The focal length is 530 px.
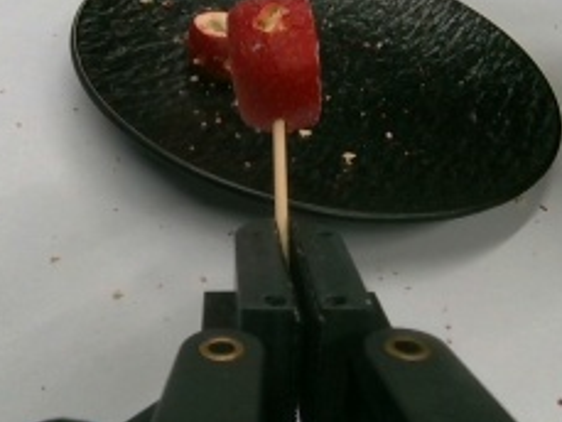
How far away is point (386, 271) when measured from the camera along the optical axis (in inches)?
7.23

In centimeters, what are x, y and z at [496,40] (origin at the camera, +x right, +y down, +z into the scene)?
(10.5, -8.3, 27.5)

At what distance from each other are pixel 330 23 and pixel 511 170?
0.422ft

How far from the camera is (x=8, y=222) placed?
0.166 meters

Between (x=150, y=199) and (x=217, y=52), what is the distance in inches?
2.70

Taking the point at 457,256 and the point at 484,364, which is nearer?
the point at 484,364

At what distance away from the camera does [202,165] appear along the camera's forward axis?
0.555 feet

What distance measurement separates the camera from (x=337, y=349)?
74 millimetres

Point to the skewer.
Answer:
(276, 170)

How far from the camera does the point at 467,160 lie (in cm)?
21.1

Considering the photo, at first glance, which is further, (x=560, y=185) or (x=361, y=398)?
(x=560, y=185)

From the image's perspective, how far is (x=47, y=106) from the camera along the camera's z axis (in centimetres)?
20.9

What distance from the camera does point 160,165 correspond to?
0.198 m

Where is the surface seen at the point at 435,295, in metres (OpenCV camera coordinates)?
(0.051, 0.028, 0.180)

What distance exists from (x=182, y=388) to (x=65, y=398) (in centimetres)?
8.8

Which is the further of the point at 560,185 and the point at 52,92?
the point at 560,185

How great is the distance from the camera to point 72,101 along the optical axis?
214 millimetres

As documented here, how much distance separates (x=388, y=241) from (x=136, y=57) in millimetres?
125
